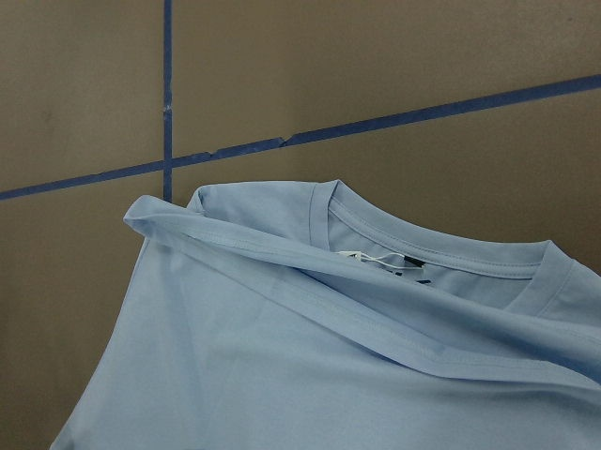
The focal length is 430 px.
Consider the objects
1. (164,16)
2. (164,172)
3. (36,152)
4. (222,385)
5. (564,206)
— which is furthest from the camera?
(36,152)

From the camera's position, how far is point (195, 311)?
1.287 feet

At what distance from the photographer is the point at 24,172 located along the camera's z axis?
515 mm

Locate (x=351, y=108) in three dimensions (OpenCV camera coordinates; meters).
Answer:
(0.042, -0.098, 0.368)

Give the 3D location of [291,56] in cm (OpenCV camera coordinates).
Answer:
(-0.9, -15.4, 39.9)

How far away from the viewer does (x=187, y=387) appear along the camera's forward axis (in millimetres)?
383

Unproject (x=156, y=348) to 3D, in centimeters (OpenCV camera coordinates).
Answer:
(-13.4, 11.5, 40.1)

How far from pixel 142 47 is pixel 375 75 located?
0.878ft

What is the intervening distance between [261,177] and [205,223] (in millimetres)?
65

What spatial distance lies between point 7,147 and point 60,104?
0.316 ft

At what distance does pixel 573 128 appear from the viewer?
30.3 centimetres

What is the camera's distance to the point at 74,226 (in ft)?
1.536

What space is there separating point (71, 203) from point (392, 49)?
368 mm

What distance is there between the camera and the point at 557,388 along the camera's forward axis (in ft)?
0.918

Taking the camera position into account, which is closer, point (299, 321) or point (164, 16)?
point (299, 321)

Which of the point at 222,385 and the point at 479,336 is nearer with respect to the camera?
the point at 479,336

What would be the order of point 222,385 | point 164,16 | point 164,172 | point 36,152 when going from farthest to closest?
point 36,152, point 164,16, point 164,172, point 222,385

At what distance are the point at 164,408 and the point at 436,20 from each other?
0.405m

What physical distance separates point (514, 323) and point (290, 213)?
0.613 ft

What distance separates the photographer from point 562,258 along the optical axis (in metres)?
0.291

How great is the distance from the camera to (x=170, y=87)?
0.448 m

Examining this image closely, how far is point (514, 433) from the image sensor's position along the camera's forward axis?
28.9 centimetres

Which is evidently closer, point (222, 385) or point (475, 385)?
point (475, 385)
